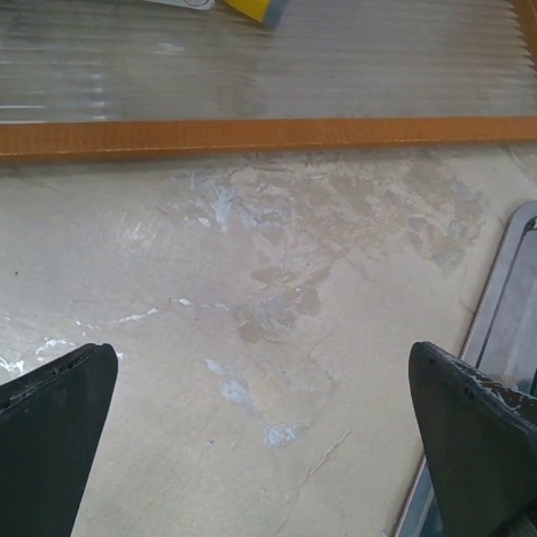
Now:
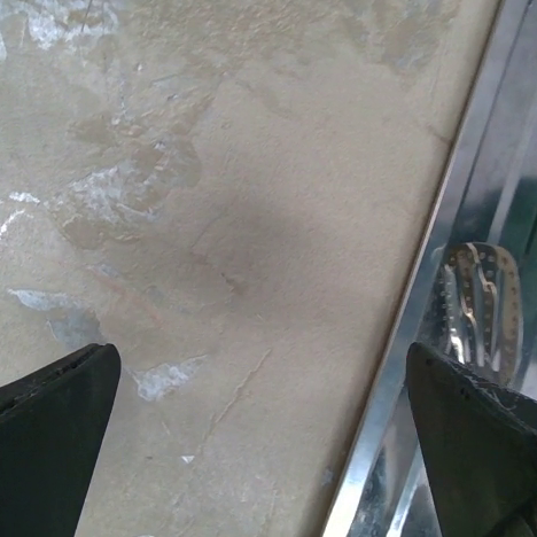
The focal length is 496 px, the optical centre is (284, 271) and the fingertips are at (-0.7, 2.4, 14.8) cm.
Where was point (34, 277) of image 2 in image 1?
[218, 353]
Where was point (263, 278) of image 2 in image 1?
[350, 380]
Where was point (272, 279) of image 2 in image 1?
[356, 381]
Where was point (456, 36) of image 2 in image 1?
[477, 249]
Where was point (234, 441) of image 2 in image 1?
[320, 492]
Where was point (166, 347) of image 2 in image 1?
[286, 413]
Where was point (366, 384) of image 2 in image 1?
[415, 469]
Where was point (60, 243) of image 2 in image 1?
[235, 336]
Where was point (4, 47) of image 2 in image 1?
[227, 227]
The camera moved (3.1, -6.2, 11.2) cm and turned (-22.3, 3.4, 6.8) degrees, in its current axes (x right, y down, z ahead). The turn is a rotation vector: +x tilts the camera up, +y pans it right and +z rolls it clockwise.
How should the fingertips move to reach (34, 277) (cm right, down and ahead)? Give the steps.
In image 1: (218, 353)
Lens distortion: small
Corrected for the turn = (218, 353) rotated by (22.3, -3.4, -6.8) degrees = (185, 167)
Shift in x = 185 - 34 = 151 px
Pixels from centre = 185 - 284 = -99 px
Depth = (focal length * move right - pixels from centre * move ahead) / shift = (496 * 3.1 - (-99) * 11.2) / 151 = (1537.6 - (-1108.8)) / 151 = 2646.4 / 151 = 17.5 cm
Right of the camera = (x - centre x) * depth / focal length = (34 - 284) * 17.5 / 496 = -8.8 cm
Down from the camera = (y - centre y) * depth / focal length = (277 - 271) * 17.5 / 496 = 0.2 cm
From the fingertips = (right, down, depth) - fingertips = (-8.8, 0.2, 17.5) - (-0.7, 2.4, 14.8) = (-8.1, -2.2, 2.7) cm
If I closed now, would that point be between the fingertips? no
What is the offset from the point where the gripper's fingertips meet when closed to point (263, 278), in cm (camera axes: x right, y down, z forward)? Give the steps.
In image 1: (350, 380)
Lens distortion: small
Corrected for the turn = (350, 380) rotated by (22.3, -3.4, -6.8) degrees = (320, 178)
Shift in y = 178 - 278 = -100 px
Pixels from centre = 178 - 271 = -93 px
Depth = (focal length * move down - pixels from centre * move ahead) / shift = (496 * (-6.2) - (-93) * 11.2) / (-100) = (-3075.2 - (-1041.6)) / (-100) = -2033.6 / (-100) = 20.3 cm
Right of the camera = (x - centre x) * depth / focal length = (263 - 284) * 20.3 / 496 = -0.9 cm
Down from the camera = (y - centre y) * depth / focal length = (278 - 271) * 20.3 / 496 = 0.3 cm
From the fingertips = (right, down, depth) - fingertips = (-0.9, 0.3, 20.3) - (-0.7, 2.4, 14.8) = (-0.2, -2.1, 5.5) cm
If I closed now, would that point be between the fingertips? no
